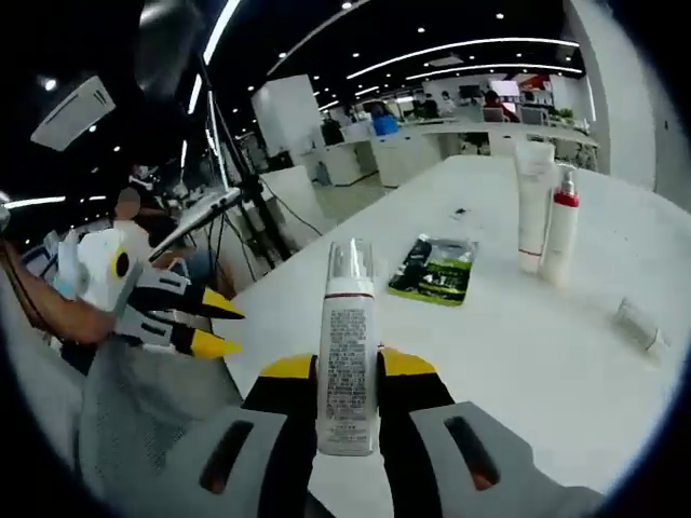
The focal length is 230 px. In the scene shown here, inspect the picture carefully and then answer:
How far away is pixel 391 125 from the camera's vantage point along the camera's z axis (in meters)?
2.669

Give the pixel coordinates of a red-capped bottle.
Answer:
(561,227)

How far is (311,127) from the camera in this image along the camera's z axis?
4.119 meters

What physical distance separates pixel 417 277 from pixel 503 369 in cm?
19.0

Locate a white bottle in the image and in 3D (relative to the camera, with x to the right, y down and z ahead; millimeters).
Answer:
(348, 345), at (1, 43, 102)

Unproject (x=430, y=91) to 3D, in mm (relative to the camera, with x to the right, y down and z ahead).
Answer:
(2020, -3967, 4223)

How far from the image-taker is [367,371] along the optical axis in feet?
0.309

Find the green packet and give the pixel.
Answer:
[434,270]

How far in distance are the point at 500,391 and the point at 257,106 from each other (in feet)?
17.969

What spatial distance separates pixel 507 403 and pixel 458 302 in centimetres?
14.9

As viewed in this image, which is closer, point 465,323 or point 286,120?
point 465,323

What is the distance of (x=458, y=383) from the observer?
182mm

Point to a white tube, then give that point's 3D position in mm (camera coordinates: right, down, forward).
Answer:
[531, 210], at (237, -56, 218)

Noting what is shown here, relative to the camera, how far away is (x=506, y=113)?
2696 mm

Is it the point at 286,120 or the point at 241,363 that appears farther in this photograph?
the point at 286,120

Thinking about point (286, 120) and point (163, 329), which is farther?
point (286, 120)

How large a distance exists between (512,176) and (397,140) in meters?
2.259

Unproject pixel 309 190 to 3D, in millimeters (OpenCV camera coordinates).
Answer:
(-343, -584, 2008)

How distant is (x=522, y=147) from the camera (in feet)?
0.631

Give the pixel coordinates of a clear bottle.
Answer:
(642, 324)

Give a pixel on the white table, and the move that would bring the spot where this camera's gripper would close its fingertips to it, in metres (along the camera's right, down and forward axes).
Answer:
(507, 367), offset (0.155, 0.062, 0.043)

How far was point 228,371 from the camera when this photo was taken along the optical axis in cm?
27.3

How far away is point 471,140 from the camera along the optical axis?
9.467 feet
